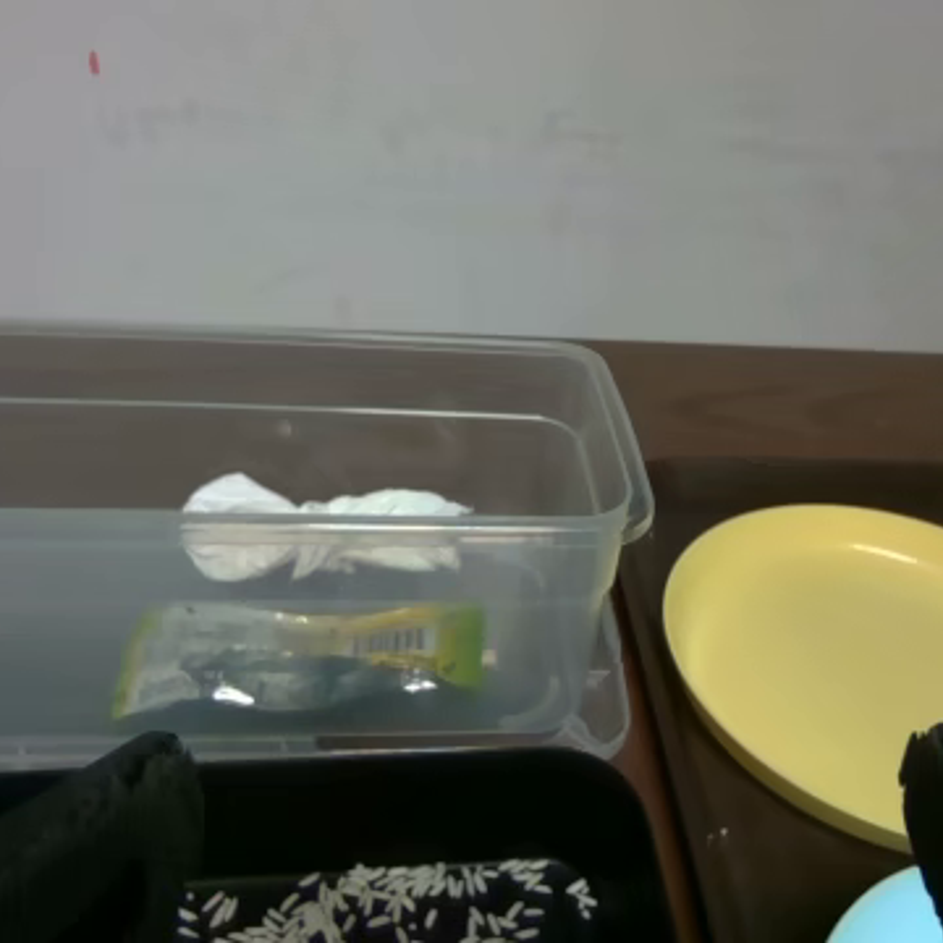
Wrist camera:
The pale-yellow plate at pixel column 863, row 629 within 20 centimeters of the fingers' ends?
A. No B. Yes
A. No
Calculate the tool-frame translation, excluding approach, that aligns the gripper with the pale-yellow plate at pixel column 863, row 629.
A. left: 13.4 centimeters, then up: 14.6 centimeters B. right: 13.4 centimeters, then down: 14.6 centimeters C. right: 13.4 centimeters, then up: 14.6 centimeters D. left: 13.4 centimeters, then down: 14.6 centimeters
B. right: 13.4 centimeters, then down: 14.6 centimeters
